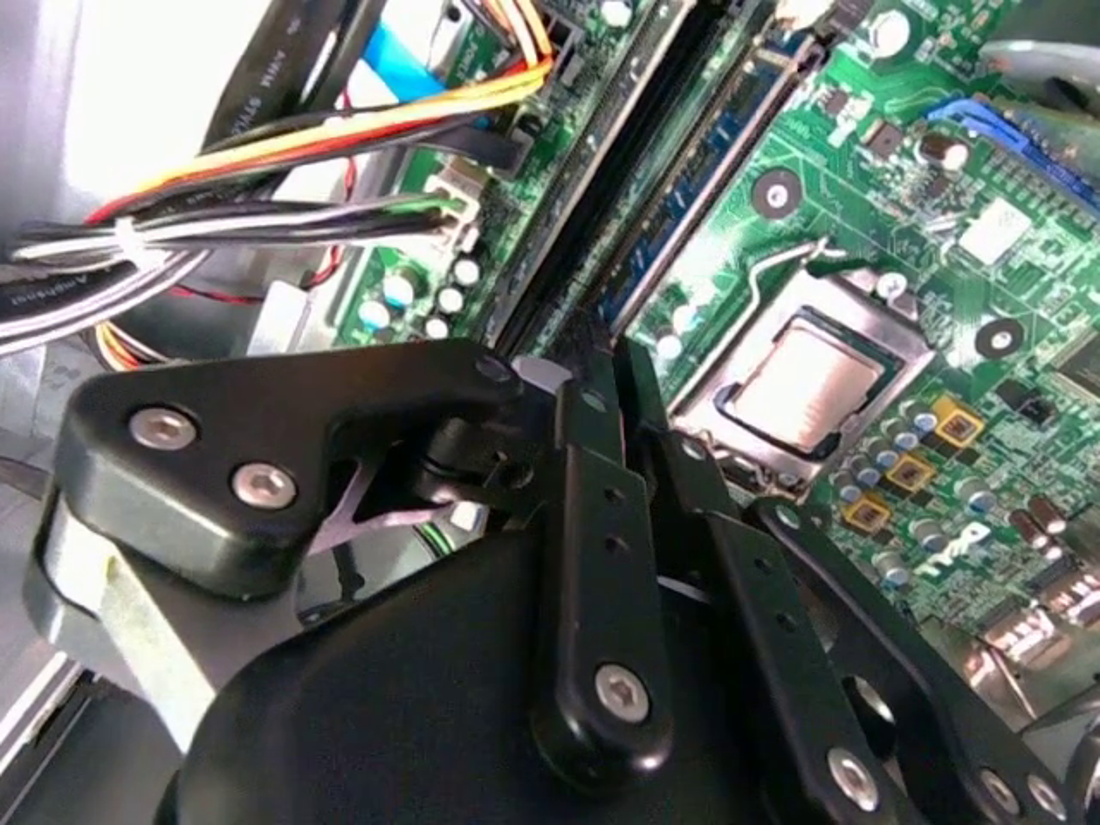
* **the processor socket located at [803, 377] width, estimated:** 6 centimeters.
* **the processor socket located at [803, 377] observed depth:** 18 centimeters.
